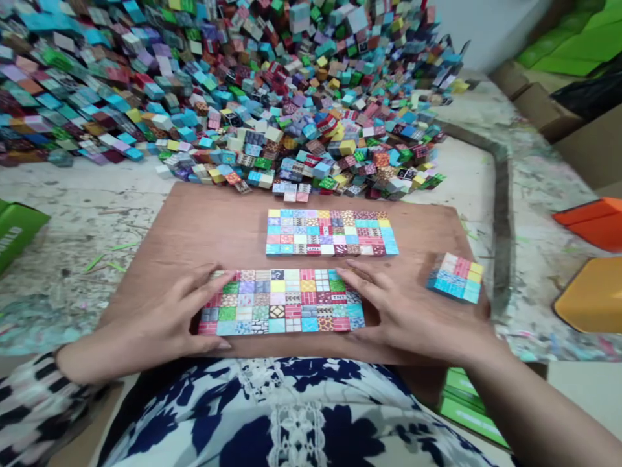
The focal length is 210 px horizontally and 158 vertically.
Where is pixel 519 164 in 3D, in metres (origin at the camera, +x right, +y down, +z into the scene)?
(0.509, -0.223, 0.551)

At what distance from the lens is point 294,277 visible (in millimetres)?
281

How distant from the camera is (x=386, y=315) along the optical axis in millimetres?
230

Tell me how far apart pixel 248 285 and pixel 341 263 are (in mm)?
147

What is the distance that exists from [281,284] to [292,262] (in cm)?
5.2

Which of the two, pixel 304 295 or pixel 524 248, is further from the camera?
pixel 524 248

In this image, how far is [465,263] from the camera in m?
0.337

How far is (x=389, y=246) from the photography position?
13.12 inches

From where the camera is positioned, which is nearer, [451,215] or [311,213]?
[311,213]

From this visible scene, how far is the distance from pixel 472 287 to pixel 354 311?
0.610 ft

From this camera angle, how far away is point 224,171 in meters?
0.322

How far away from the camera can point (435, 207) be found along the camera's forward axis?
0.419m

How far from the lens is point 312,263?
12.50 inches

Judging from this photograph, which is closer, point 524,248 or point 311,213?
point 311,213

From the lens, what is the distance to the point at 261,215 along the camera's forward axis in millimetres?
342

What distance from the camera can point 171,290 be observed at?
0.687 ft

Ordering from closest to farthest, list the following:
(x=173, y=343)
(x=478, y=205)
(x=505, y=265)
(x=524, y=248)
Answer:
(x=173, y=343)
(x=505, y=265)
(x=524, y=248)
(x=478, y=205)

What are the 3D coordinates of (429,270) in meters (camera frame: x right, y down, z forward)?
(0.186, 0.078, 0.342)

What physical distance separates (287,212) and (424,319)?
0.829 feet

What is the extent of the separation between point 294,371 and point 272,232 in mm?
219

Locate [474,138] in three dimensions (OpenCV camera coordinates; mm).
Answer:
(399, -309, 544)

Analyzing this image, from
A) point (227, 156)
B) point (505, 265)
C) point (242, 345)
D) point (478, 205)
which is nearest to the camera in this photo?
point (242, 345)

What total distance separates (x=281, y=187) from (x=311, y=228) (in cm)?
10.8
